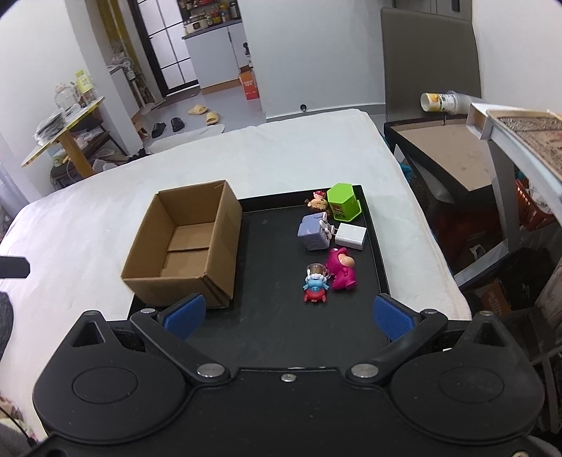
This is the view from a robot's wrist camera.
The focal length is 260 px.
**To group a napkin with the brown cardboard box at [184, 248], which side of the photo, right or left, should it be placed on?**
Left

**Suppose a fan blew on the brown cardboard box at [184, 248] from the side that faces away from the centre of the picture. Which way would it get pushed, left or right?**
Right

